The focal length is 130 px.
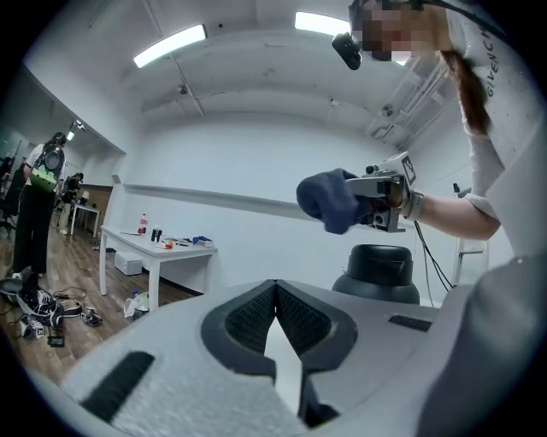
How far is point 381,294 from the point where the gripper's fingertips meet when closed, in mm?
122

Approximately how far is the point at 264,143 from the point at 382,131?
7.035ft

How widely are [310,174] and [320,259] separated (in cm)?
117.1

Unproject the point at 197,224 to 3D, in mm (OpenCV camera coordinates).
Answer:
(-1115, 99, 1701)

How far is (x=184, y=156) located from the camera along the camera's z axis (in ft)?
6.013

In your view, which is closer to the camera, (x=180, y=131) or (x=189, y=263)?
(x=189, y=263)

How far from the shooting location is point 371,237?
164.8 cm

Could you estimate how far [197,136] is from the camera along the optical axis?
1895 mm

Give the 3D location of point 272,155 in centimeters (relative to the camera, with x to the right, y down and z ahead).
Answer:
(-3.2, -90.1, 178.3)

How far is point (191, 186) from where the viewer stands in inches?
68.39

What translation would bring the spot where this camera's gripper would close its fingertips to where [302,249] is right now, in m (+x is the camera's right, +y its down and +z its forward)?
(0.354, 0.372, 1.528)

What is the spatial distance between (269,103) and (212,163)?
138.2 cm

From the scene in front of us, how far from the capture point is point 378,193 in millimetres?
174

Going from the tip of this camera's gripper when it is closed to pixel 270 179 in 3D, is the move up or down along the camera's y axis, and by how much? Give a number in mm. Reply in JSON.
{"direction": "up", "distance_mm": 569}

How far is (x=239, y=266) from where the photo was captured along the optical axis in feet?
5.268

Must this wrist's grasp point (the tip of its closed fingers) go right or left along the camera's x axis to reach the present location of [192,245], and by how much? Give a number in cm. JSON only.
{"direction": "left", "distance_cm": 99.5}

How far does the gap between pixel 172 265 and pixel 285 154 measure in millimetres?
2377

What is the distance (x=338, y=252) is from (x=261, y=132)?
214.0 cm

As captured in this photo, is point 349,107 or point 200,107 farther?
point 200,107

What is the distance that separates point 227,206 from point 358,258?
1770 millimetres

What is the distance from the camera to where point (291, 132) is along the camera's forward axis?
72.62 inches

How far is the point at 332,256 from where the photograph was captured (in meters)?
1.622

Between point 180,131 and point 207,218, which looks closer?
point 207,218

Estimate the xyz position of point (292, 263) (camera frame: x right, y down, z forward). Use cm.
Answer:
(23.8, 60.1, 161.2)

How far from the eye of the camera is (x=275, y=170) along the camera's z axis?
1.746 m
